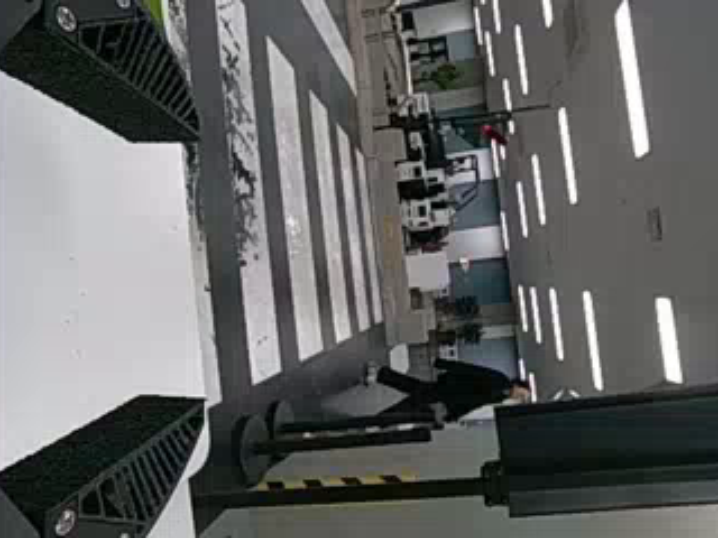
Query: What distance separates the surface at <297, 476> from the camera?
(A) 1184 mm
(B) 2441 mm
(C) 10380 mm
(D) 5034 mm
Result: B
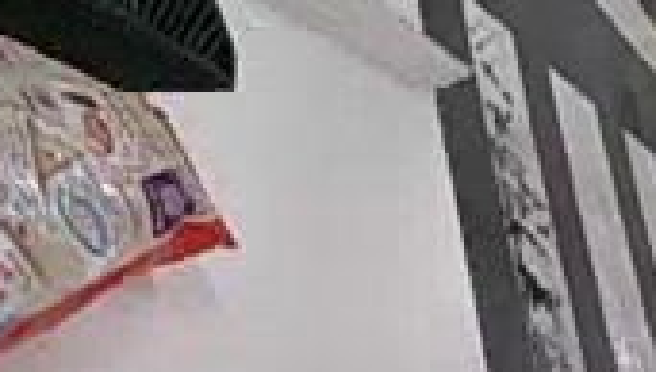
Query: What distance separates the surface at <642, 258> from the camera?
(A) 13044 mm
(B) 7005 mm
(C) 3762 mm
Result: C
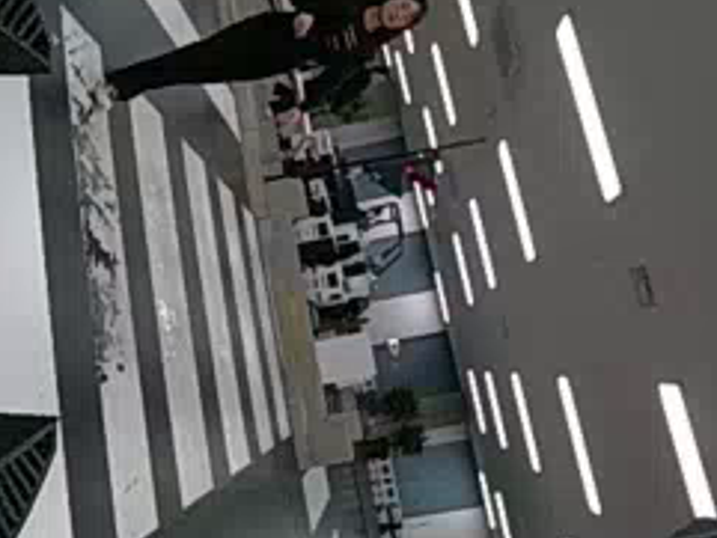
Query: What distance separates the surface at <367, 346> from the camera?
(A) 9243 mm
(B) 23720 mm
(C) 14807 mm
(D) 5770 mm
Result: A
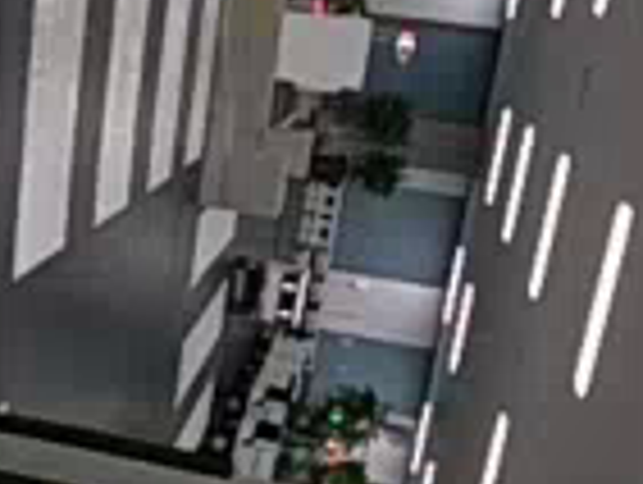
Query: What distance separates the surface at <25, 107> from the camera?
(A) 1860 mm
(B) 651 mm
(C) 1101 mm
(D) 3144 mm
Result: D
